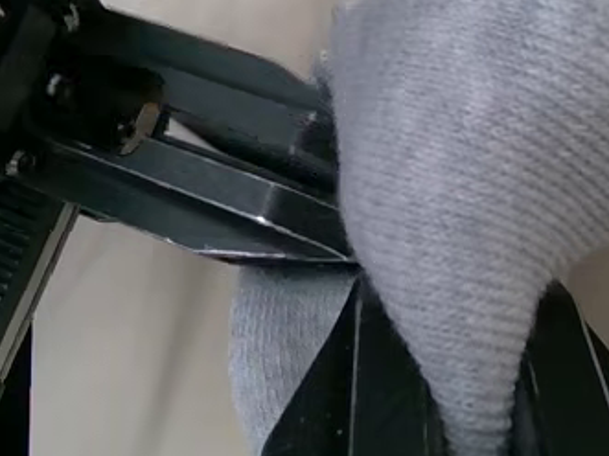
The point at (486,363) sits 0.062 m from the camera.
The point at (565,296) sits 0.070 m from the camera.
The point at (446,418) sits 0.062 m from the camera.
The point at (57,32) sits 0.125 m from the camera.
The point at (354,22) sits 0.088 m from the camera.
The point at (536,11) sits 0.065 m from the camera.
